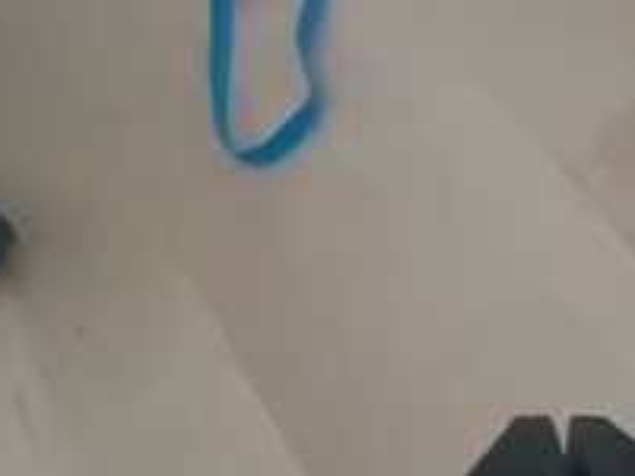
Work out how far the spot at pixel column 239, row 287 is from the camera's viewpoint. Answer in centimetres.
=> 27.3 centimetres.
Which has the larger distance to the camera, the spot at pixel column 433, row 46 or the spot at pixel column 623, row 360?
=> The spot at pixel column 433, row 46.
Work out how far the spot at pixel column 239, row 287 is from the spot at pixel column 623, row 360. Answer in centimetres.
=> 10.2 centimetres.
